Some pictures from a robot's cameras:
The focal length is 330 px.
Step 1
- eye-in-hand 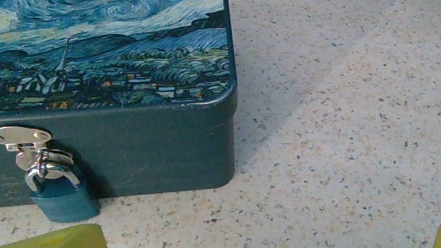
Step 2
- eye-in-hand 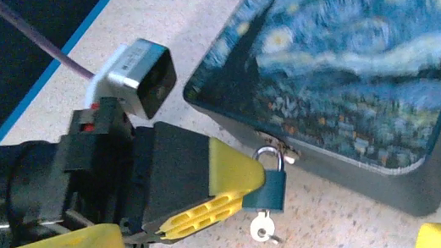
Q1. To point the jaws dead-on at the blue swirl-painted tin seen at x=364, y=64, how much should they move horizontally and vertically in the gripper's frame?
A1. right by 0.052 m; up by 0.020 m

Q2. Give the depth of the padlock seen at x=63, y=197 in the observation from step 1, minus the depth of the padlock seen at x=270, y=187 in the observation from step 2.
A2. -0.040 m

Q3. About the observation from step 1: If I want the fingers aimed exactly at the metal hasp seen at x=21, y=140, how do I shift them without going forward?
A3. left by 0.098 m; up by 0.007 m

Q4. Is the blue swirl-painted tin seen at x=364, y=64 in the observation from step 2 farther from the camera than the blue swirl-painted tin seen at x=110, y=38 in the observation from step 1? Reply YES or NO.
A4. YES

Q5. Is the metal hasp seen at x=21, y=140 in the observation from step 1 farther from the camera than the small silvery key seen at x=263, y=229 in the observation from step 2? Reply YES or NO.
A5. NO

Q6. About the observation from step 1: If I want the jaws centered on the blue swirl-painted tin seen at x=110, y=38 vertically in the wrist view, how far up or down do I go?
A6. up by 0.038 m

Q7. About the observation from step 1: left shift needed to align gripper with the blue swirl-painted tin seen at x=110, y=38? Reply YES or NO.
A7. YES

